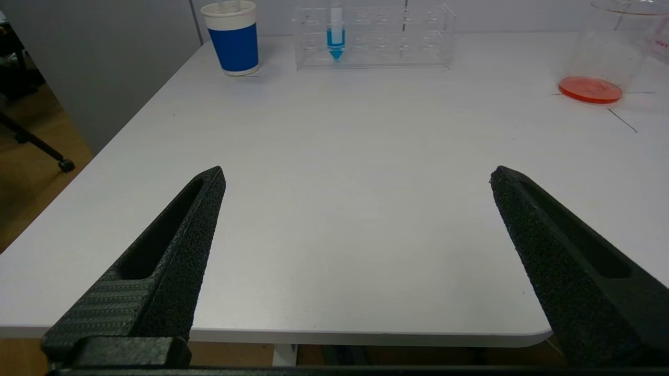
| the spot at x=645, y=131 camera range | 38 centimetres |
| camera-to-spot at x=580, y=152 distance | 35 centimetres |
| the spot at x=638, y=353 depth estimate | 6 centimetres |
| depth at the spot at x=472, y=167 | 34 centimetres |
| the spot at x=177, y=155 distance from lens | 37 centimetres |
| the spot at x=400, y=207 or the spot at x=591, y=26 nearer camera | the spot at x=400, y=207 |
| the spot at x=400, y=207 to the spot at x=580, y=152 dist | 21 centimetres |
